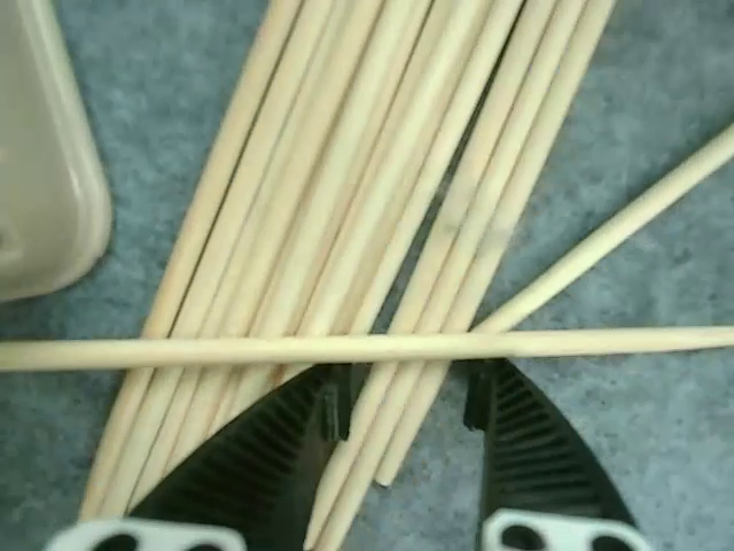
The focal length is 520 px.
Q1. Depth estimate for the spot at (x=129, y=532), please.
A1. About 7.4 cm.

Q2. Depth estimate for the spot at (x=359, y=452), please.
A2. About 12.9 cm.

Q3. Depth estimate for the spot at (x=349, y=383), please.
A3. About 12.3 cm.

Q4. Depth estimate for the spot at (x=520, y=114), please.
A4. About 11.5 cm.

Q5. Depth estimate for the spot at (x=435, y=47), please.
A5. About 11.1 cm.

Q6. Depth estimate for the spot at (x=341, y=131), please.
A6. About 11.2 cm.

Q7. Please report the distance between the lens and the spot at (x=280, y=349).
A7. About 11.7 cm.

